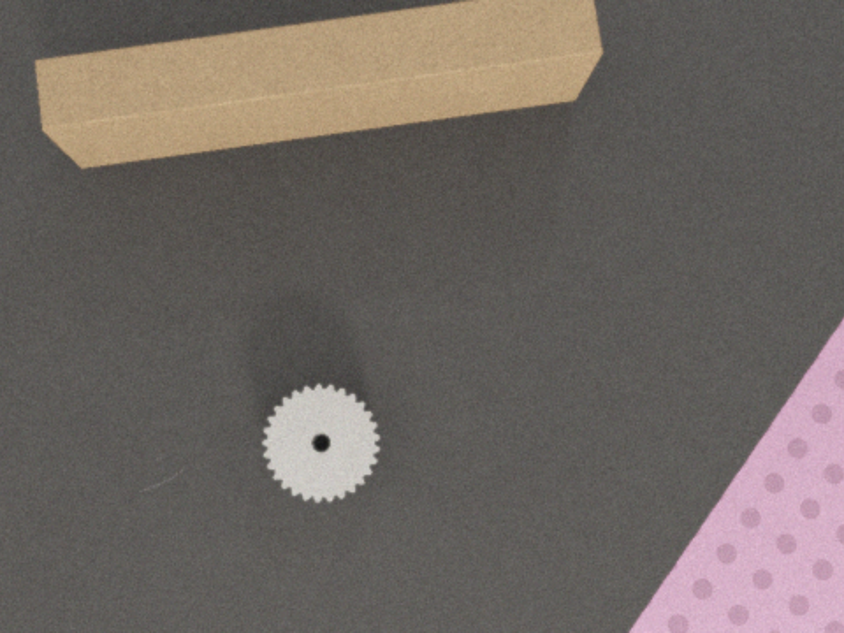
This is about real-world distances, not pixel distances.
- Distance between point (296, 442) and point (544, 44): 18.9cm
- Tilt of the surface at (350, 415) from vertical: 90 deg
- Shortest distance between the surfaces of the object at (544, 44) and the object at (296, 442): 11.2cm
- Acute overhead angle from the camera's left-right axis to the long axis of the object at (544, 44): 8 deg
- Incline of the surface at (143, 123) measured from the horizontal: 89 deg
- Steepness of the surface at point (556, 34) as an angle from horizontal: 0 deg
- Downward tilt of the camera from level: 83 deg
